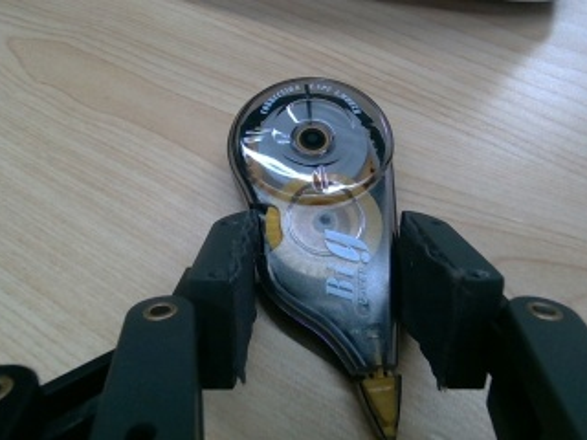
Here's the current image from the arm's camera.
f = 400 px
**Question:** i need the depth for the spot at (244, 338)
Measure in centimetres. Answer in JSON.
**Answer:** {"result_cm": 7.8}

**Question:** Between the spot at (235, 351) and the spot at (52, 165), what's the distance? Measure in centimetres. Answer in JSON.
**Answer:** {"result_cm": 10.3}

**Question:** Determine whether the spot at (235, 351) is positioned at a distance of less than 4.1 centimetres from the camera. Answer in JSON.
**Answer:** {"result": false}

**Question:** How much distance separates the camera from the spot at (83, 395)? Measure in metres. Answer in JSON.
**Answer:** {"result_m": 0.062}

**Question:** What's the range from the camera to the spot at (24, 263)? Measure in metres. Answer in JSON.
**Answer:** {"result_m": 0.115}

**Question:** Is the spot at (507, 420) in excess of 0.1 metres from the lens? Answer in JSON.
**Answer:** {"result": false}

